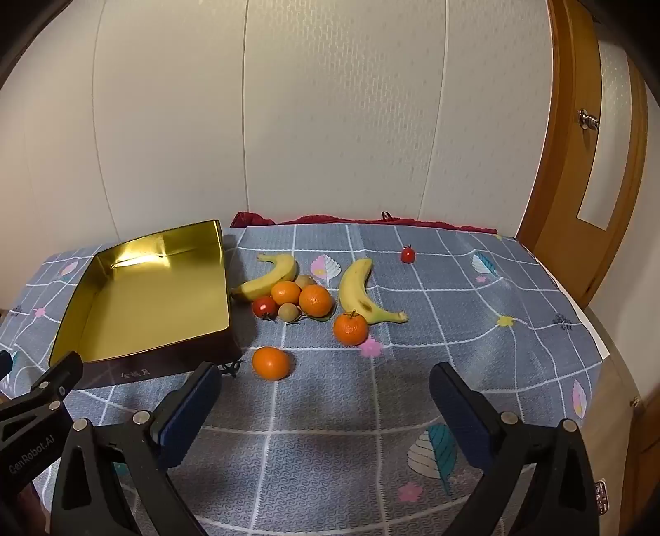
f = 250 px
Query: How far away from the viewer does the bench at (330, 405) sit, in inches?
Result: About 9.2 in
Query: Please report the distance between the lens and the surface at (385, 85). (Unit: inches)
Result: About 14.2 in
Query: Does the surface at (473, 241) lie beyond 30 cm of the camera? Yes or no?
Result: Yes
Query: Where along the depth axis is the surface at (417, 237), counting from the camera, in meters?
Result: About 0.504 m
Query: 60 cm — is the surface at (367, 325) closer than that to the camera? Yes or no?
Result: Yes
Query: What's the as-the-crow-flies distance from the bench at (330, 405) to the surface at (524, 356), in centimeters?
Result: About 28.8 cm
